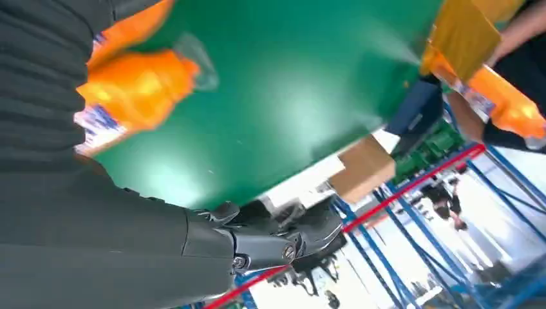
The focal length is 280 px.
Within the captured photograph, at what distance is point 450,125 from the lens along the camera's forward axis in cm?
279.1

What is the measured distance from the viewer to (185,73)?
13.77 inches

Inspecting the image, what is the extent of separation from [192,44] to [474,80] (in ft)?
2.143

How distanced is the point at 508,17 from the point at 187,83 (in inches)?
33.54

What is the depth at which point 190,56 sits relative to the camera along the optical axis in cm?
35.7

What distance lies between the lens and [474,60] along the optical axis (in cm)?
52.7

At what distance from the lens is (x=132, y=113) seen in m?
0.326

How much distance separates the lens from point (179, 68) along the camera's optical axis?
0.344 meters

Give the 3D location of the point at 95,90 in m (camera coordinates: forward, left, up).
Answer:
(0.299, 0.192, 0.071)

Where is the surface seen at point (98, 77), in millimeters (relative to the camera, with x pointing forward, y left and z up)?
(301, 190, 86)

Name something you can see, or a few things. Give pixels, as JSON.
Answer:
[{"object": "bottle", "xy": [138, 87]}]

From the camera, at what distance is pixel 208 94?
0.440 meters

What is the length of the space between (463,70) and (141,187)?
69.5 centimetres

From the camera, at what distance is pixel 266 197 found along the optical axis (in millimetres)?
956

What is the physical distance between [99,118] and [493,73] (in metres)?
0.799

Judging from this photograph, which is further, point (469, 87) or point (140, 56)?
point (469, 87)
